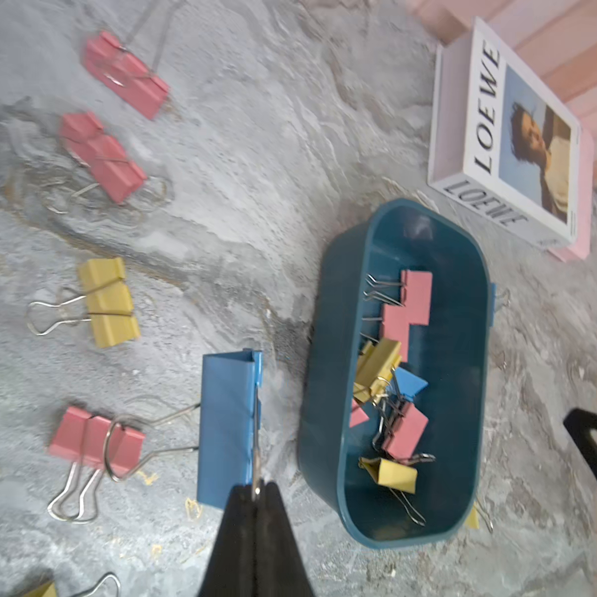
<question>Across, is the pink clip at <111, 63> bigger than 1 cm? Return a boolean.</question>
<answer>true</answer>
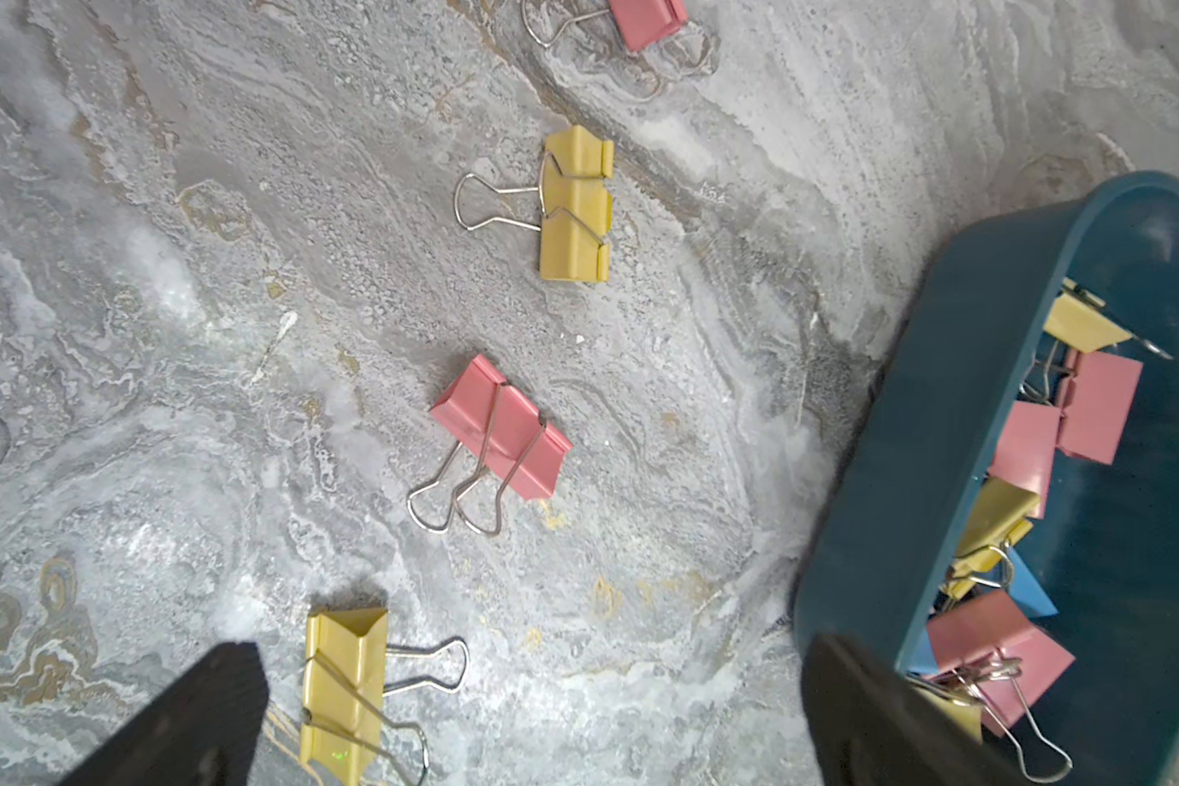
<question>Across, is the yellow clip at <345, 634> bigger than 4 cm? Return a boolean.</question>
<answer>false</answer>
